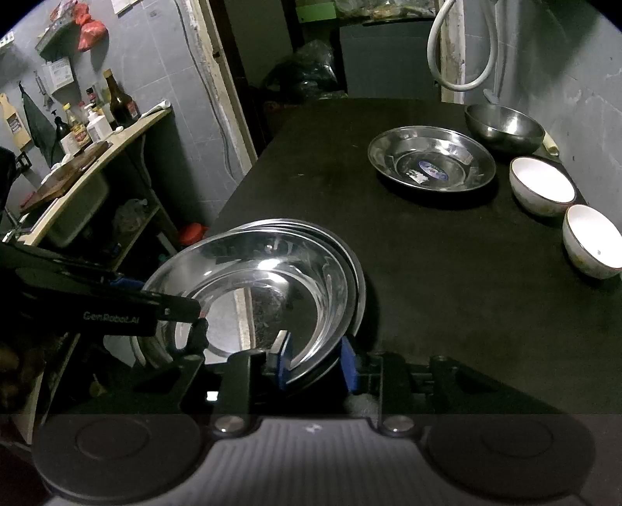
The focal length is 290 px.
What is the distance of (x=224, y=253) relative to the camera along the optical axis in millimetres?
237

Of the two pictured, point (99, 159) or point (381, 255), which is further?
point (99, 159)

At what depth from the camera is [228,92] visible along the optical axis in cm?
80.3

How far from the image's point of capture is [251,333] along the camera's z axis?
202mm

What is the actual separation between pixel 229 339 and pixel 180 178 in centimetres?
113.1

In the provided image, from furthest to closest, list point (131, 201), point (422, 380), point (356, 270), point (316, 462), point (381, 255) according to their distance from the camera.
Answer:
point (131, 201) > point (381, 255) > point (356, 270) > point (422, 380) > point (316, 462)

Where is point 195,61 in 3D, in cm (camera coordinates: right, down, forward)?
(-39.3, -67.2, 68.9)

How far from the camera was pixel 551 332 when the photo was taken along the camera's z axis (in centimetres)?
17.3

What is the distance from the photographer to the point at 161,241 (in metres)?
1.201

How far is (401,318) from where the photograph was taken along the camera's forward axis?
210 millimetres

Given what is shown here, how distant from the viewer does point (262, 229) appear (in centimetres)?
23.3

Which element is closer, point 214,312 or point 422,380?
point 422,380

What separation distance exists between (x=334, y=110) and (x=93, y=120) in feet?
3.400

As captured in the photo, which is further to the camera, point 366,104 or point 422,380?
point 366,104

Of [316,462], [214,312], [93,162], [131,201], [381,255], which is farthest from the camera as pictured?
[131,201]

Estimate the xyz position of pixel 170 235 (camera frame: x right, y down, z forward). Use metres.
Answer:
(-0.685, -0.160, 1.224)

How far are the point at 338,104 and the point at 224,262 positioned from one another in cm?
43.0

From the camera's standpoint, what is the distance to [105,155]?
665 millimetres

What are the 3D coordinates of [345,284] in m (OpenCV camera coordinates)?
(0.018, 0.009, 0.184)

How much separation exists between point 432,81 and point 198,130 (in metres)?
0.936

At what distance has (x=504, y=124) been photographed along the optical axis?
33.4 centimetres

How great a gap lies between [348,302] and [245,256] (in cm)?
10.7

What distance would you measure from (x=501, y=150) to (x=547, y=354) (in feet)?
0.925
